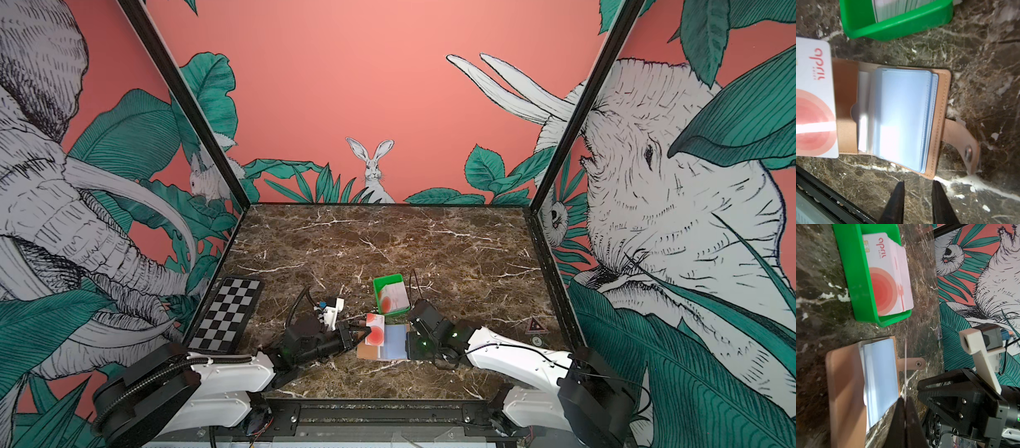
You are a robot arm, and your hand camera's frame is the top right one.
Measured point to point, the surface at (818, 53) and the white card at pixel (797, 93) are 3.1 cm apart.
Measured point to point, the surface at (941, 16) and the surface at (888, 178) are 16.8 cm apart.
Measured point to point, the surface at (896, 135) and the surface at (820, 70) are 8.4 cm apart.
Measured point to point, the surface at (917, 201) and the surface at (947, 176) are 5.0 cm apart.
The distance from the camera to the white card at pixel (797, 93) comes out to 9.6 cm.
